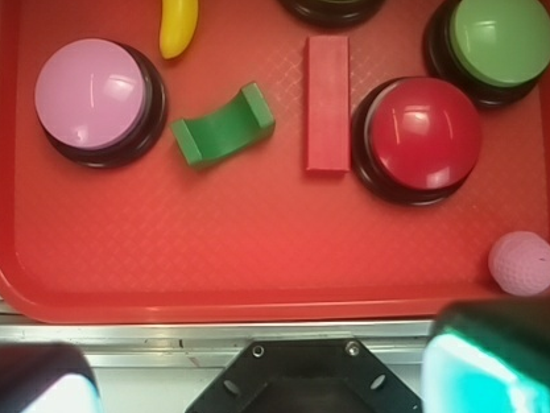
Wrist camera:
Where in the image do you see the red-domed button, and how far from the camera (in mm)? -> <417, 136>, 271mm
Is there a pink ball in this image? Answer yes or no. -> yes
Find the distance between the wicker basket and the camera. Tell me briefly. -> The camera can't see the wicker basket from here.
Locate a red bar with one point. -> <327, 103>
